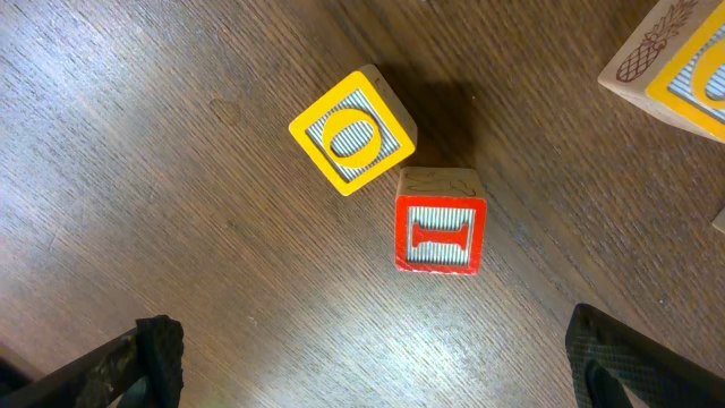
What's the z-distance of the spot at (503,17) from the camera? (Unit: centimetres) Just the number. 12.3
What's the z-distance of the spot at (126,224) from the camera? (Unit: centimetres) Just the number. 18.5
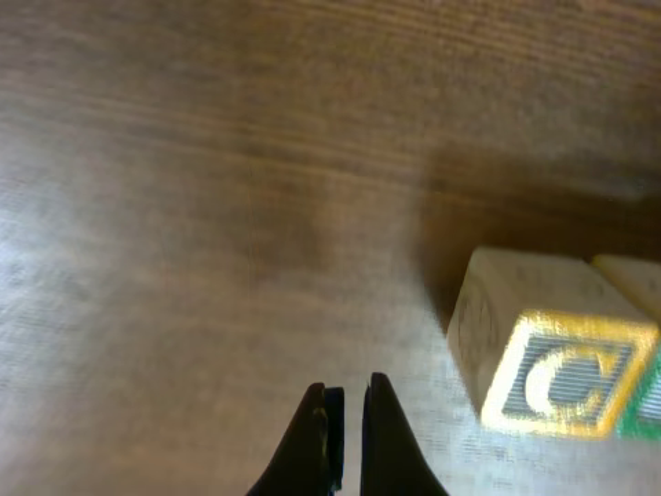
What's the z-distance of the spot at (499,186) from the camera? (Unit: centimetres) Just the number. 10.4
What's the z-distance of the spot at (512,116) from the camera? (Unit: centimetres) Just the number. 9.8
